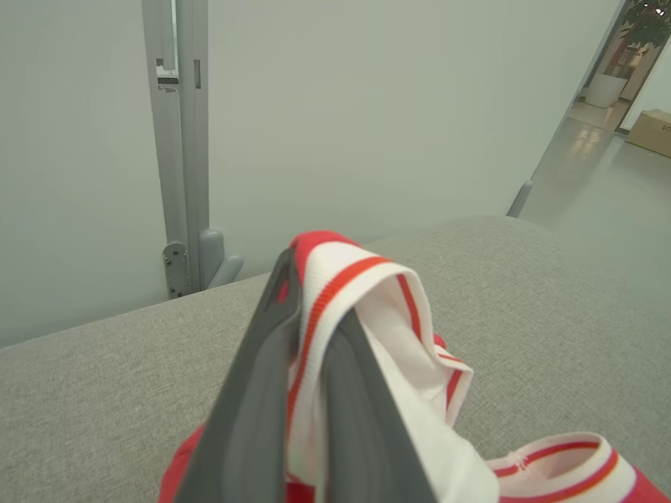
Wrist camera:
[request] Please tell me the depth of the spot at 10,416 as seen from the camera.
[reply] 15.6 cm.
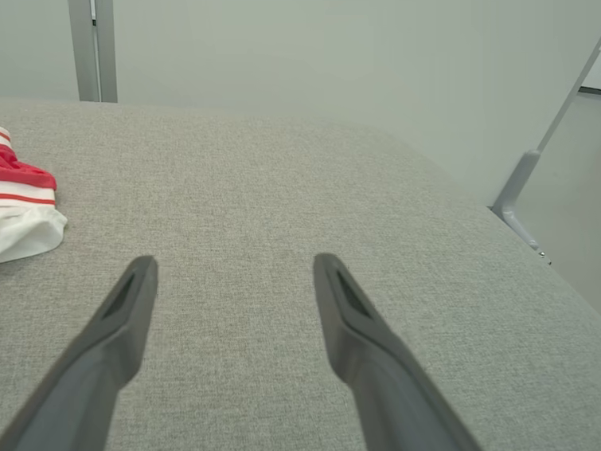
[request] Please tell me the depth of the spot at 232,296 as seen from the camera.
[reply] 23.2 cm.
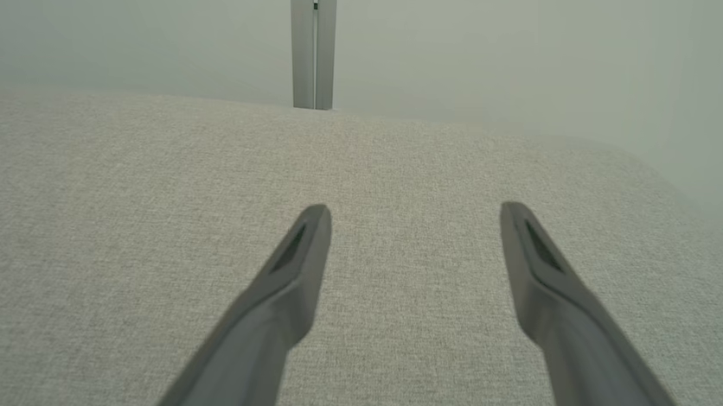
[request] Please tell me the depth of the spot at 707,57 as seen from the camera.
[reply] 65.7 cm.
